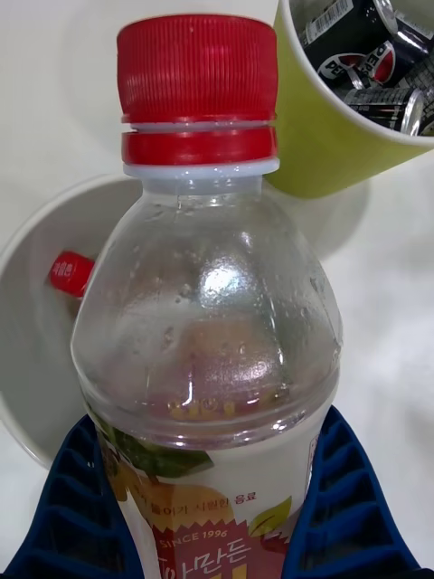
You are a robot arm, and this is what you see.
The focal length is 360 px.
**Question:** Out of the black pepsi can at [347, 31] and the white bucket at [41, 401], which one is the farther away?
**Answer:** The black pepsi can is the farther one.

